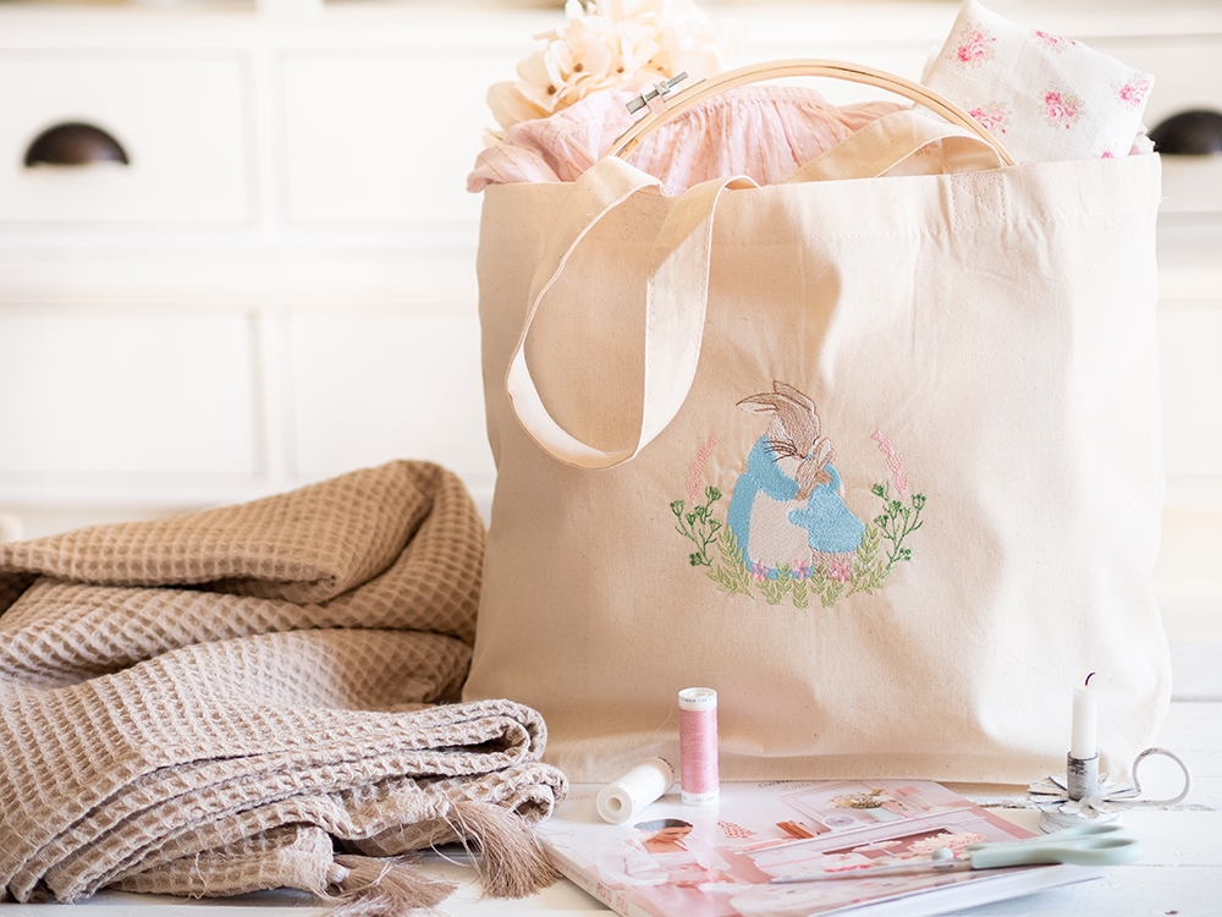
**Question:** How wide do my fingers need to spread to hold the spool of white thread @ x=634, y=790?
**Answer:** Roughly 19 mm.

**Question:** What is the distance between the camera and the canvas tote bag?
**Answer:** Depth: 1000 mm.

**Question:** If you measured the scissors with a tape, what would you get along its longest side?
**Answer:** Estimated 175 mm.

